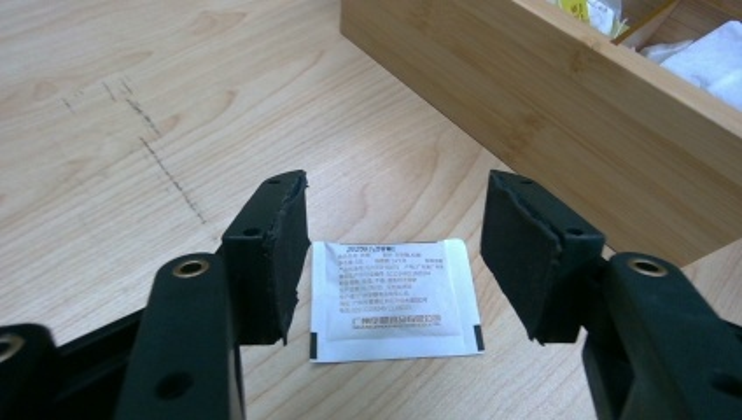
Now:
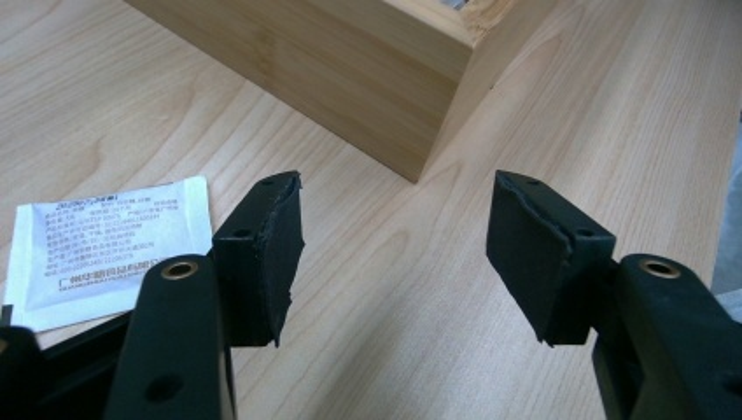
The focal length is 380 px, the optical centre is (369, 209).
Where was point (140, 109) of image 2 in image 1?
[395, 163]
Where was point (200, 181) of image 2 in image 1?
[460, 244]
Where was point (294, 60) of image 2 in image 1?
[560, 146]
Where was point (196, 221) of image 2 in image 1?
[460, 283]
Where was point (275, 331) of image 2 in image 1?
on the gripper
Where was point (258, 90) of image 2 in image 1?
[493, 158]
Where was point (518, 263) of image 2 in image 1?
on the gripper
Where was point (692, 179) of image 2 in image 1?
out of view
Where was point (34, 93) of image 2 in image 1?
[309, 136]
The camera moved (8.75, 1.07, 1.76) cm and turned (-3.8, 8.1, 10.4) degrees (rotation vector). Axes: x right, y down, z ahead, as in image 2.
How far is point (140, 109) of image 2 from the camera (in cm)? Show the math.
Same point in image 1: (395, 163)
Lens distortion: small
Corrected for the turn = (395, 163) rotated by (3.8, -8.1, -10.4) degrees = (330, 138)
Parallax in x = 330 − 140 = 190 px
Pixels from centre = 330 − 369 = -39 px
Depth = (focal length × move right − pixels from centre × move ahead) ÷ parallax = (380 × 8.75 − (-39) × 1.76) ÷ 190 = (3325 − (-68.64)) ÷ 190 = 3393.64 ÷ 190 = 17.9 cm
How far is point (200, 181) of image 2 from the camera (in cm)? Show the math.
Same point in image 1: (460, 244)
Lens distortion: small
Corrected for the turn = (460, 244) rotated by (3.8, -8.1, -10.4) degrees = (407, 207)
Parallax in x = 407 − 200 = 207 px
Pixels from centre = 407 − 369 = 38 px
Depth = (focal length × move right − pixels from centre × move ahead) ÷ parallax = (380 × 8.75 − 38 × 1.76) ÷ 207 = (3325 − 66.88) ÷ 207 = 3258.12 ÷ 207 = 15.7 cm
